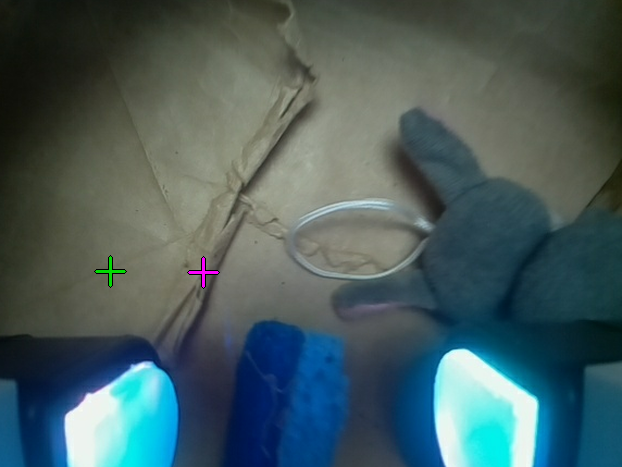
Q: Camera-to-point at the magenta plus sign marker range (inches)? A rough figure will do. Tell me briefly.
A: The depth is 4 inches.
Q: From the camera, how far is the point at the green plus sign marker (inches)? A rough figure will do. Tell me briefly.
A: 4 inches from the camera.
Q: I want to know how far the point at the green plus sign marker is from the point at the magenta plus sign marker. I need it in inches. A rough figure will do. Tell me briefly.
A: I get 1 inch.
